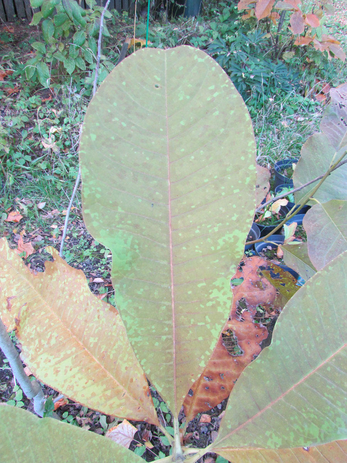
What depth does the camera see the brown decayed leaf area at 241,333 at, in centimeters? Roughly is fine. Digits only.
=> 59
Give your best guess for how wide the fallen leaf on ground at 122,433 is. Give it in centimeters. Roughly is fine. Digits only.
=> 6
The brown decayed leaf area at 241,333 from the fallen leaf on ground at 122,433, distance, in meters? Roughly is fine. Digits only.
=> 0.45
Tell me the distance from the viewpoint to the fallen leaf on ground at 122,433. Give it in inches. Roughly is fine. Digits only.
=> 33
